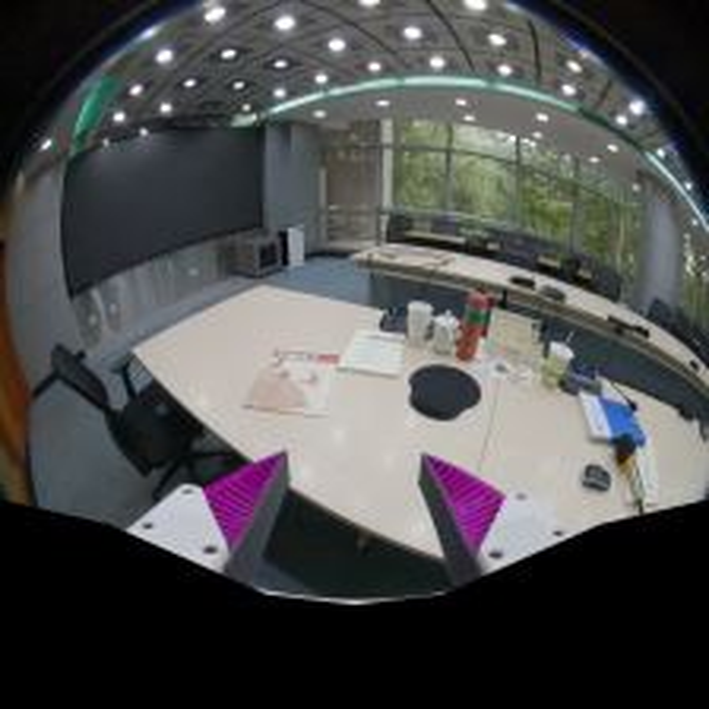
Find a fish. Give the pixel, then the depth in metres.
I don't see the fish anywhere in the frame.

Find a large pale conference table and give the pixel.
[318, 444]

Give the depth of the surface at [552, 200] relative to the camera.
3.54 meters

